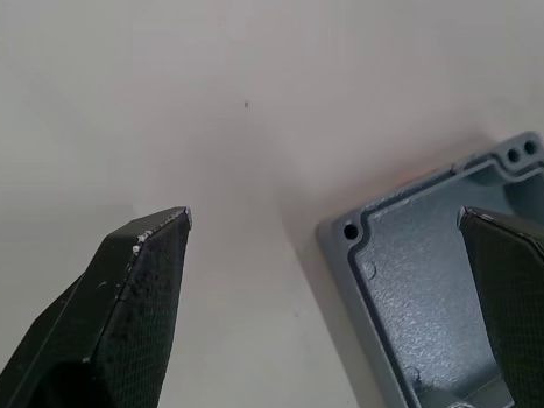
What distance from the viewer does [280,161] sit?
0.131 metres

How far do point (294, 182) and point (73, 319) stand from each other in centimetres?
8.0

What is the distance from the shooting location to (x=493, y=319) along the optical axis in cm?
8.7

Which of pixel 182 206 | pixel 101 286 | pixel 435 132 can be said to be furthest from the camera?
pixel 435 132

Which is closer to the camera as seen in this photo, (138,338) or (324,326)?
(138,338)

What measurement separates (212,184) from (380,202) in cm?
4.6

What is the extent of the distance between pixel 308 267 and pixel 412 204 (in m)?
0.038

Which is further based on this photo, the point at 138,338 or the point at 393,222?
the point at 393,222

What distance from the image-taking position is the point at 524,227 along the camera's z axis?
0.267 ft

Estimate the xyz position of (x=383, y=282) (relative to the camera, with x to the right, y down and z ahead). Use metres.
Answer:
(0.033, 0.023, 0.135)

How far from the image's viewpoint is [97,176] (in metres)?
0.117

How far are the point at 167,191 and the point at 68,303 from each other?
0.192 feet

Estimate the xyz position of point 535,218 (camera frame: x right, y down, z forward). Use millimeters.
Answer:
(84, 5, 144)

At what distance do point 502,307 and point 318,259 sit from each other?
0.187 feet

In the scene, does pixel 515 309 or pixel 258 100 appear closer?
pixel 515 309

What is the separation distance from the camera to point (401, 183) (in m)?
0.140

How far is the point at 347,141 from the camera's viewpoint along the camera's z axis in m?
0.137

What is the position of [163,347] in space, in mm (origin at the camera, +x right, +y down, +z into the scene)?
(-19, 26, 83)

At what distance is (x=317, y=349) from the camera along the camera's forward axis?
12.9 cm

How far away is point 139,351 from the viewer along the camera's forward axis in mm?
71

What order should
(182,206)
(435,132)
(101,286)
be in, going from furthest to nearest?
(435,132) → (182,206) → (101,286)

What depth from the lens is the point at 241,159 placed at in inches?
5.06
